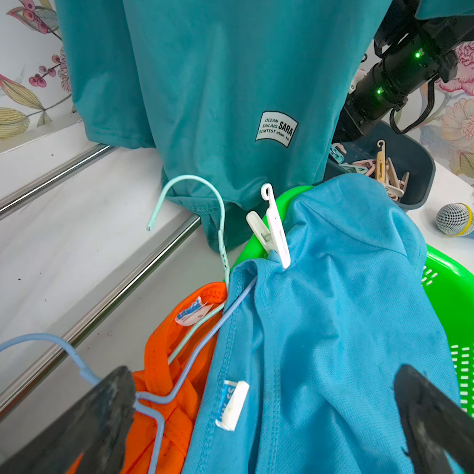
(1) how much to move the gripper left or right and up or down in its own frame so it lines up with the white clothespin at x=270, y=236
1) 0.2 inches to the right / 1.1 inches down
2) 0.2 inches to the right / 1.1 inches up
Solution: 1
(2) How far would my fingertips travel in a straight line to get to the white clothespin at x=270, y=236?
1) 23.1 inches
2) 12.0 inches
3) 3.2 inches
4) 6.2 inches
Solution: 4
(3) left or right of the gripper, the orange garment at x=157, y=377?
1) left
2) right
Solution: 1
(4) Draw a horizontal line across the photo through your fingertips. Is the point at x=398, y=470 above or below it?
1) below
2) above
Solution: 1
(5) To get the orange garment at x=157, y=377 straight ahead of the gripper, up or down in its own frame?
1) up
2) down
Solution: 2
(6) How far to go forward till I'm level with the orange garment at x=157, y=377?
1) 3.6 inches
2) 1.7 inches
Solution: 2
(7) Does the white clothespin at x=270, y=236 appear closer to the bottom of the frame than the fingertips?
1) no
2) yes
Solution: 1
